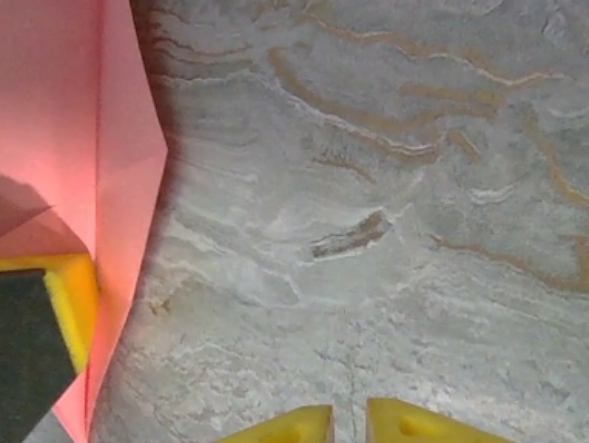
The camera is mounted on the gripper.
does the plane at (3, 33) exceed 70 mm in distance from the camera
Reply YES or NO.
YES.
What's the spatial distance between the surface at (495, 232) and the plane at (3, 33)? (in mm)
153 mm.
What's the distance from my viewpoint to the surface at (395, 331)? (in mm)
133 mm.
